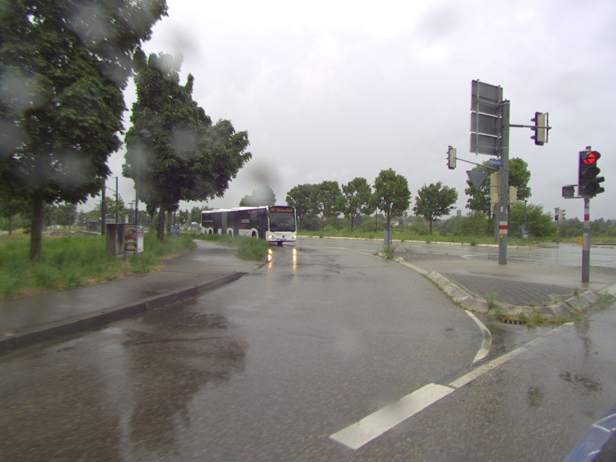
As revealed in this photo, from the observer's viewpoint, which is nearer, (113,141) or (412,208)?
(113,141)

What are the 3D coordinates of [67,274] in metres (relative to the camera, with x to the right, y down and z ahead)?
(-5.18, 0.91, 8.46)

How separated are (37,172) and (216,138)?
36.7 feet

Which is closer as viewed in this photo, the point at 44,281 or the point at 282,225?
the point at 44,281

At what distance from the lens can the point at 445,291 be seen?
930cm

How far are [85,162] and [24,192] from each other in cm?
158

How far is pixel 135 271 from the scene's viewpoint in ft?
34.6

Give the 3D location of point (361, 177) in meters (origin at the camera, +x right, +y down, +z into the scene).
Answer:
(8.96, -8.85, 70.30)

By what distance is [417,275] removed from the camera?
40.4 feet

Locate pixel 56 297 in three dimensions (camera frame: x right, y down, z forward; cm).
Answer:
(-450, 115, 703)

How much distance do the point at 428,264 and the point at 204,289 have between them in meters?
8.96

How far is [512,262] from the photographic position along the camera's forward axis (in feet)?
52.4

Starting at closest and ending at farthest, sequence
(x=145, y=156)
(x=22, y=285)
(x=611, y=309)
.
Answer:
1. (x=22, y=285)
2. (x=611, y=309)
3. (x=145, y=156)

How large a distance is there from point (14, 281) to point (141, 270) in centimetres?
361

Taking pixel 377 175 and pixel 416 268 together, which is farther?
pixel 377 175

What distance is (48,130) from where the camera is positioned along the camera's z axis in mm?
9456

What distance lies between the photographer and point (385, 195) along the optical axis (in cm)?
6129

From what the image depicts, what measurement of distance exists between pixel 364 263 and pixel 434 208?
4267cm

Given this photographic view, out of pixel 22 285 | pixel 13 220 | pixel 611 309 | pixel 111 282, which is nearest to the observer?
pixel 22 285

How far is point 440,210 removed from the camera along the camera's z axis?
187 ft

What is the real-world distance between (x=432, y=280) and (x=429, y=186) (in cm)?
4743

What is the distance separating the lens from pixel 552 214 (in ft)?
178

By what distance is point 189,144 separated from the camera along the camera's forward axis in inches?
775
